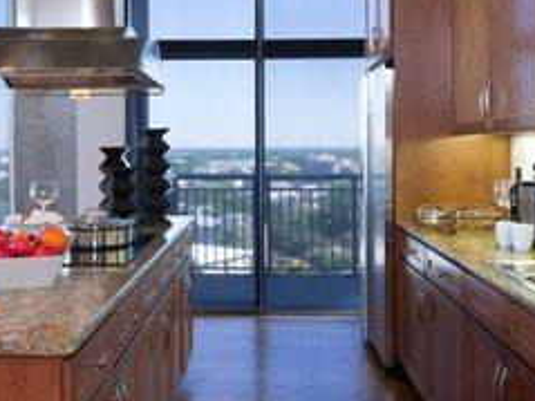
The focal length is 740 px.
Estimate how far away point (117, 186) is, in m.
3.854
